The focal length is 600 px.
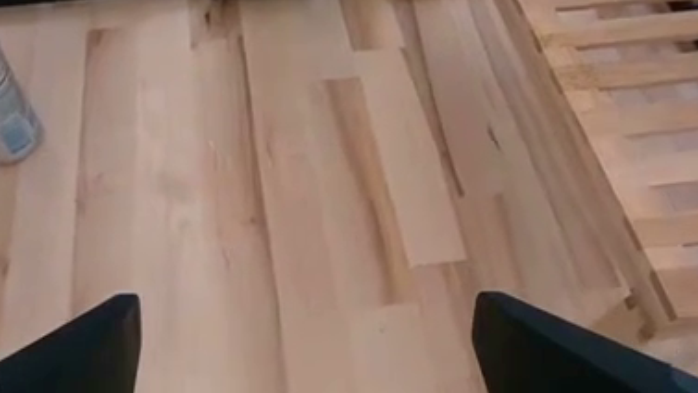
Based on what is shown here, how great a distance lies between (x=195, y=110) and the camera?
1.550 ft

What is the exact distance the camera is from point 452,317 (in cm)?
40.3

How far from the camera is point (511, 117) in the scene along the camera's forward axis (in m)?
0.50

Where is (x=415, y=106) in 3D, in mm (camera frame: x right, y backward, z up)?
(51, -497, 72)

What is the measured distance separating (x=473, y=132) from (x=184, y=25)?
10.44 inches

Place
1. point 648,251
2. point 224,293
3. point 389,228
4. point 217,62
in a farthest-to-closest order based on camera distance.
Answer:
point 217,62
point 389,228
point 224,293
point 648,251

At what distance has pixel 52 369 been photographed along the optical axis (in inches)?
2.70

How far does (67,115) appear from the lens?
0.46 meters

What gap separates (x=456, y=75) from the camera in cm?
51.9

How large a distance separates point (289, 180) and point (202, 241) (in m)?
0.08

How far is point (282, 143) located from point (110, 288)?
0.554 ft

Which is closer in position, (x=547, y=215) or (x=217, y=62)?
(x=547, y=215)

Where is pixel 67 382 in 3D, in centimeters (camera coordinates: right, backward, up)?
(-3.5, -7.0, -2.3)

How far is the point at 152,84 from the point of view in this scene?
483 millimetres

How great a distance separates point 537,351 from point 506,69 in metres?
0.47

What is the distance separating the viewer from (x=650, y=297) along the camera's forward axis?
245mm

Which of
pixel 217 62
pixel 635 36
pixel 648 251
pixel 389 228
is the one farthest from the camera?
pixel 217 62

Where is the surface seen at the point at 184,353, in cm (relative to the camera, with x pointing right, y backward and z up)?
(-10.5, -36.9, -10.0)

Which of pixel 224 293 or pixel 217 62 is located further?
pixel 217 62

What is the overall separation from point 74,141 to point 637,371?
17.65 inches

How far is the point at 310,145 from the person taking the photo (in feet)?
1.53

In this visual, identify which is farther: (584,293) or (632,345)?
(584,293)

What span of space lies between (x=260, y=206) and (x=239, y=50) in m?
0.16
